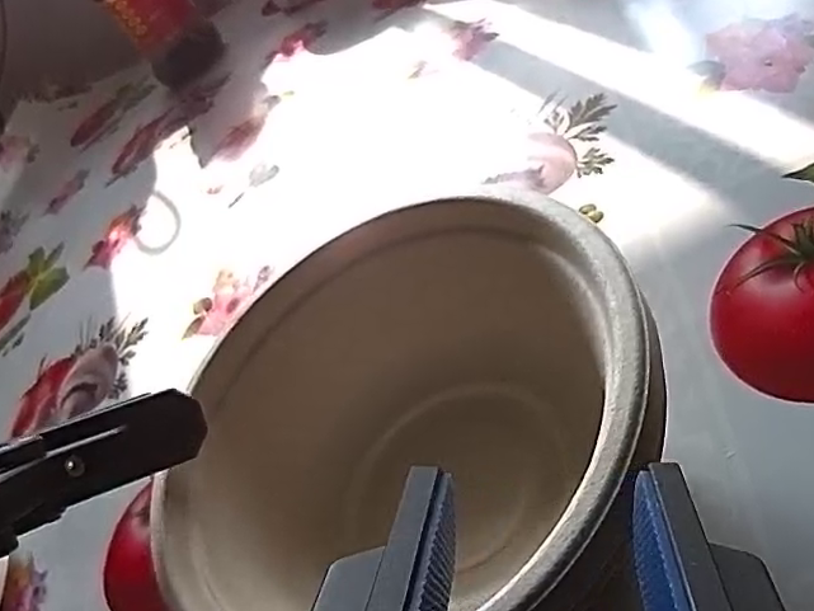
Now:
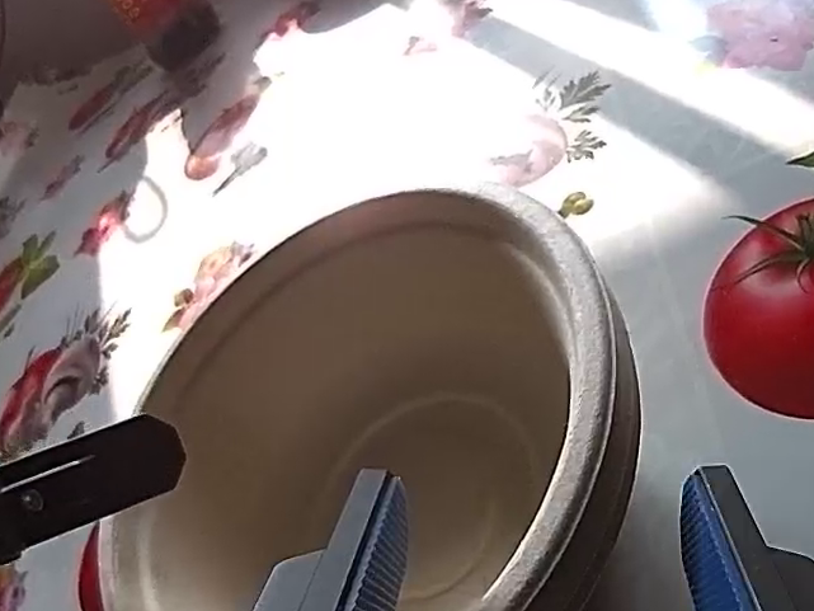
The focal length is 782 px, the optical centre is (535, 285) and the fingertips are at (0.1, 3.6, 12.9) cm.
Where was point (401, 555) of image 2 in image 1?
[452, 545]
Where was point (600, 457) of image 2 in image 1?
[635, 439]
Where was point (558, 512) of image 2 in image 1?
[596, 490]
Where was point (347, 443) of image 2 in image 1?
[381, 433]
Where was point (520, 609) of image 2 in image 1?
[555, 579]
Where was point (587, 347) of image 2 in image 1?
[622, 336]
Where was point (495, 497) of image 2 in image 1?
[529, 476]
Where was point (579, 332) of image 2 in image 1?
[614, 322]
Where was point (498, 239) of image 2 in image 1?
[531, 241]
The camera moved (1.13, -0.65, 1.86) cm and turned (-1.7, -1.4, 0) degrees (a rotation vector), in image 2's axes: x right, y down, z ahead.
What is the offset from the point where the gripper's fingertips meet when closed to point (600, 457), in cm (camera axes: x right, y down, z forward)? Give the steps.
Match in image 1: (635, 439)
Lens distortion: small
With the camera's turn undone = (635, 439) rotated by (1.7, 1.4, 0) degrees = (654, 416)
Parallax in x = 654 - 600 = 54 px
Pixels from centre = 654 - 535 = 119 px
Depth = (focal length × move right - pixels from centre × move ahead) / parallax = (782 × 1.13 - 119 × 1.86) / 54 = (883.66 - 221.34) / 54 = 662.32 / 54 = 12.3 cm
Right of the camera = (x - centre x) × depth / focal length = (600 - 535) × 12.3 / 782 = 1.0 cm
Down from the camera = (y - centre y) × depth / focal length = (457 - 285) × 12.3 / 782 = 2.7 cm
Offset = (right, down, depth) - fingertips = (1.0, 2.7, 12.3) - (0.1, 3.6, 12.9) = (0.9, -0.9, -0.6) cm
Between the fingers? maybe
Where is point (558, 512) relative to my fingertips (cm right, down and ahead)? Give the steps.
Match in image 1: (596, 490)
Lens distortion: small
With the camera's turn undone = (596, 490) rotated by (1.7, 1.4, 0) degrees = (615, 466)
Parallax in x = 615 - 558 = 57 px
Pixels from centre = 615 - 535 = 80 px
Depth = (focal length × move right - pixels from centre × move ahead) / parallax = (782 × 1.13 - 80 × 1.86) / 57 = (883.66 - 148.8) / 57 = 734.86 / 57 = 12.9 cm
Right of the camera = (x - centre x) × depth / focal length = (558 - 535) × 12.9 / 782 = 0.4 cm
Down from the camera = (y - centre y) × depth / focal length = (512 - 285) × 12.9 / 782 = 3.7 cm
Offset = (right, down, depth) - fingertips = (0.4, 3.7, 12.9) - (0.1, 3.6, 12.9) = (0.3, 0.1, 0.0) cm
Between the fingers? yes
